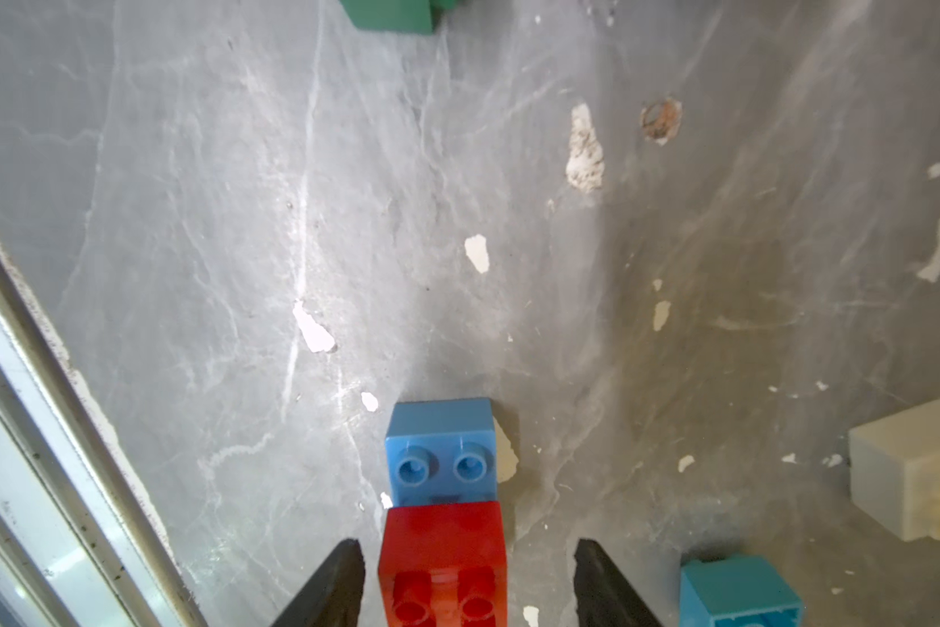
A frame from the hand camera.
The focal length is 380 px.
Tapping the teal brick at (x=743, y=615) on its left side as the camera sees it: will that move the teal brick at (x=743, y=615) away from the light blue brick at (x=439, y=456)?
Yes.
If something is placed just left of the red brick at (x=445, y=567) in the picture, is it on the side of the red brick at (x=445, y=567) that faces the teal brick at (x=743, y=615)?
No.
